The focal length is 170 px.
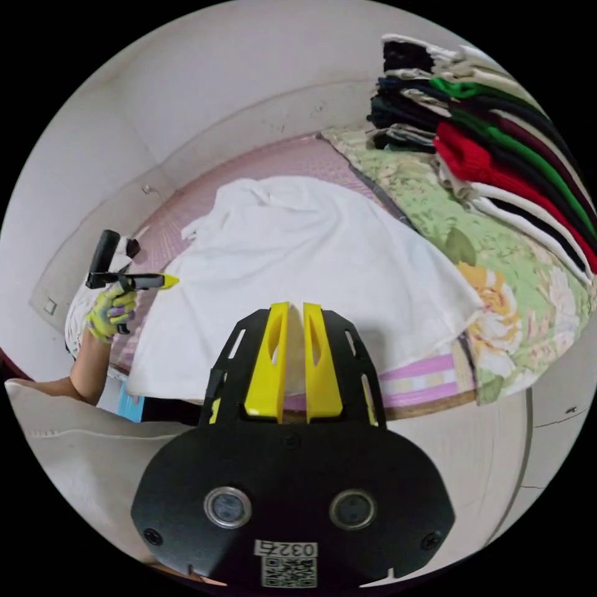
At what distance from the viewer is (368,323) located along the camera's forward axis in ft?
0.584
